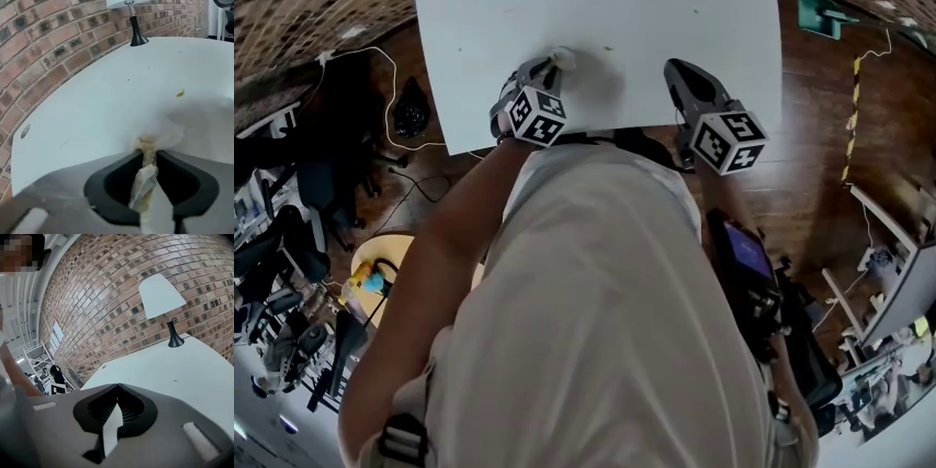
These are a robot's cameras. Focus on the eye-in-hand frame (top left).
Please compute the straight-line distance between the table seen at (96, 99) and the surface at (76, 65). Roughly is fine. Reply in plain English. The estimated distance from the surface at (76, 65) to the table seen at (96, 99) is 28 cm.
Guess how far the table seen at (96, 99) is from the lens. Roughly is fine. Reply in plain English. The camera is separated from the table seen at (96, 99) by 24 cm.
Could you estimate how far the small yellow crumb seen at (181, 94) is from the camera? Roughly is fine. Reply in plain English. In this image, the depth of the small yellow crumb seen at (181, 94) is roughly 15 cm.
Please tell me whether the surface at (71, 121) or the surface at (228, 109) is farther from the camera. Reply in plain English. Given the surface at (71, 121) and the surface at (228, 109), the farther one from the lens is the surface at (71, 121).
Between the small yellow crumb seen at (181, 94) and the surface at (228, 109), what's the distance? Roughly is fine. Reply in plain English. From the small yellow crumb seen at (181, 94) to the surface at (228, 109) it is 8 cm.
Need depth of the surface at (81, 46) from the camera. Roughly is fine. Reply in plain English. The scene depth at the surface at (81, 46) is 38 cm.
